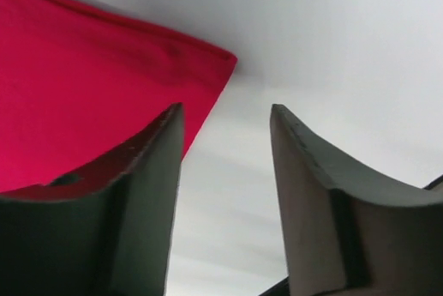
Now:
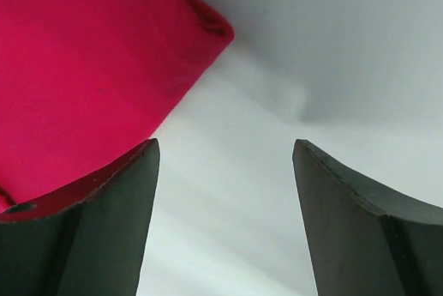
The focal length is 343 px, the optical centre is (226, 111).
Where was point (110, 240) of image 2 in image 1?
on the gripper
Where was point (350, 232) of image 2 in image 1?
on the gripper
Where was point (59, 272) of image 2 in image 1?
on the gripper
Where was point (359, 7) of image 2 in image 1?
out of view
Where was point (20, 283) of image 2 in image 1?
on the gripper
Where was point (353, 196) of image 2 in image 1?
on the gripper
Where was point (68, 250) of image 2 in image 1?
on the gripper
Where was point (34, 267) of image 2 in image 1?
on the gripper
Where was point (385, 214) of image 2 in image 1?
on the gripper
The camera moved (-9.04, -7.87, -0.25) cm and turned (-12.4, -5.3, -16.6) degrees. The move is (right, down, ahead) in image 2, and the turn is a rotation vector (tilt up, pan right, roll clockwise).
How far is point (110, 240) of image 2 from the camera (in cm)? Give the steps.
In image 1: it moves with the camera, so can't triangulate
Estimated depth ≈ 8.9 cm
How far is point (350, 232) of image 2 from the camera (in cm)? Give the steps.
In image 1: it moves with the camera, so can't triangulate
Estimated depth ≈ 8.2 cm
